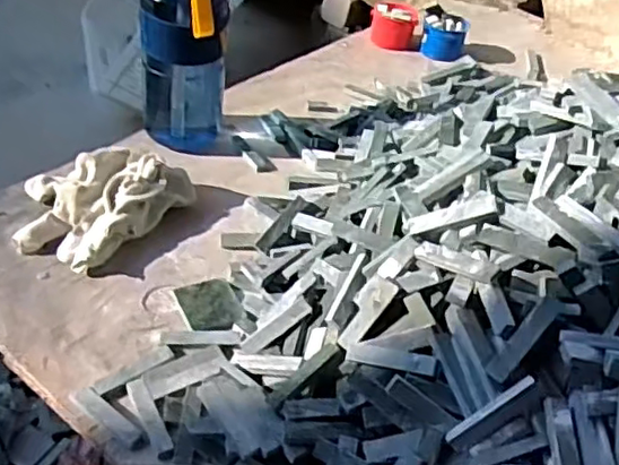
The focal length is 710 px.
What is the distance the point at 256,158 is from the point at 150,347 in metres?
0.251

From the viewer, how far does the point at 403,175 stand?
0.595 metres

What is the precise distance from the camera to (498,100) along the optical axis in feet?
2.074

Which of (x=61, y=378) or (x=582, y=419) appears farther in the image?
(x=61, y=378)

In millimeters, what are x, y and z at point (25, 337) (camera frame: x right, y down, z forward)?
(-207, 76, 511)

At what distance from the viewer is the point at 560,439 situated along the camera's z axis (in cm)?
40.2

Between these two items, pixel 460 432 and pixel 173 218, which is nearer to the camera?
pixel 460 432

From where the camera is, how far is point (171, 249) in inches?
23.62

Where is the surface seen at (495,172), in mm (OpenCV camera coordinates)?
(141, -46, 541)

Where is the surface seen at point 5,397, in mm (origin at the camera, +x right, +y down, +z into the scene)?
(-364, 197, 839)

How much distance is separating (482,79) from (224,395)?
547 millimetres

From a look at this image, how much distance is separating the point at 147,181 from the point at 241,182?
0.371 feet

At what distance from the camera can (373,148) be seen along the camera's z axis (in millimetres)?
670

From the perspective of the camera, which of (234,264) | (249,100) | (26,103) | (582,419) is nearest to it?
(582,419)

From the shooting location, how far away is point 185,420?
0.486 m

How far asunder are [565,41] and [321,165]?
21.02 inches

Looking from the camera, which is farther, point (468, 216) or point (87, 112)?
point (87, 112)

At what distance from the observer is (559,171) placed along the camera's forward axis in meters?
0.477

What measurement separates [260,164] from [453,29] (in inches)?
14.35

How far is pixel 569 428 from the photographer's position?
0.406 metres

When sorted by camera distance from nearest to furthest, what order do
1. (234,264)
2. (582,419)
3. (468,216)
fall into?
(582,419)
(468,216)
(234,264)

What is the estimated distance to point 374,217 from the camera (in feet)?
1.875

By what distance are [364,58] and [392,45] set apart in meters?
0.056
